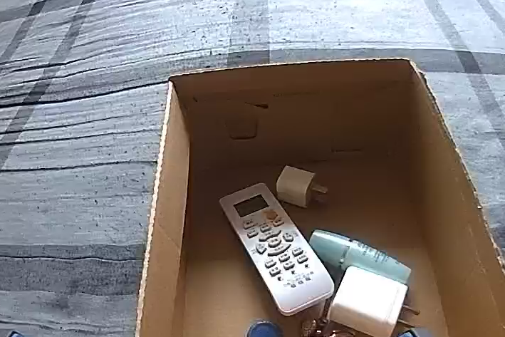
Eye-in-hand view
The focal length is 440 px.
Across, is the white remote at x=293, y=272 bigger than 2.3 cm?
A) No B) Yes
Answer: B)
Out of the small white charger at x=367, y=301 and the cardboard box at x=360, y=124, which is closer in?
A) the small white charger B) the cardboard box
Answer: A)
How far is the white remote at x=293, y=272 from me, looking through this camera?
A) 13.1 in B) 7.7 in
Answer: A)
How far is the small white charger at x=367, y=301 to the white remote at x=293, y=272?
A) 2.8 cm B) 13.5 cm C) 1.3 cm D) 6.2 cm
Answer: D)
